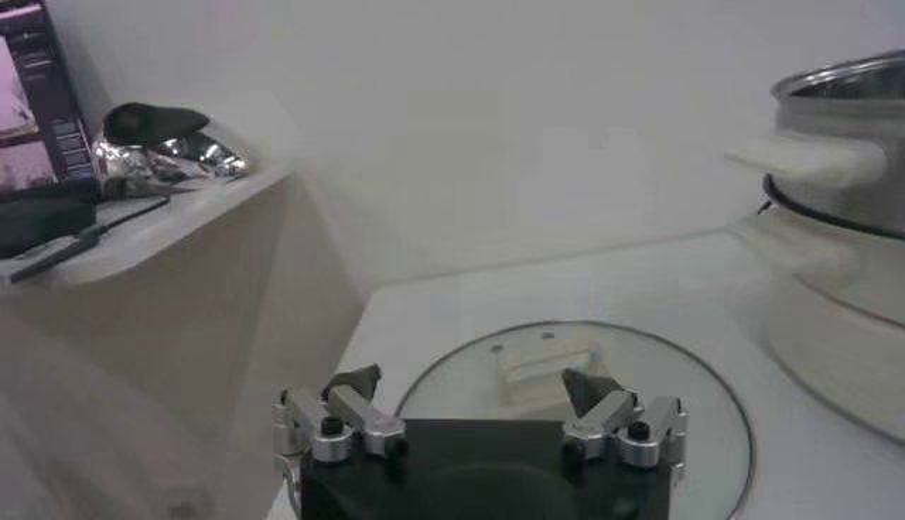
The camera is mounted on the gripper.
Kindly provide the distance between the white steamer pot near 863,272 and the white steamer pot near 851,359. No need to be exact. 67 mm
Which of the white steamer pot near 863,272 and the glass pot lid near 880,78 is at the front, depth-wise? the white steamer pot
